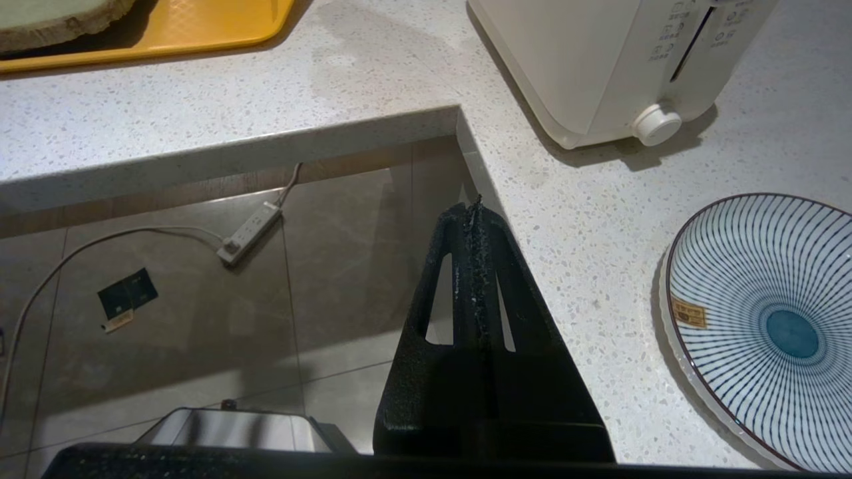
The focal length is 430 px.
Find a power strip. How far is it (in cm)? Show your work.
Location: (241, 241)
Opposite edges: (222, 260), (274, 204)
Size in pixels = sqrt((274 - 222)^2 + (260 - 204)^2) = 76 px
Physical size ≈ 21.9 cm
Depth = focal length * physical size / size in pixels = 430 * 21.9 / 76 = 123.9 cm
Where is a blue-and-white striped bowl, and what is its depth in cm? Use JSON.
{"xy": [755, 288], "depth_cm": 28.5}
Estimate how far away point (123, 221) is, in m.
1.281
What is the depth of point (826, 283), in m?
0.284
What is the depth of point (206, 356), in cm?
109.2
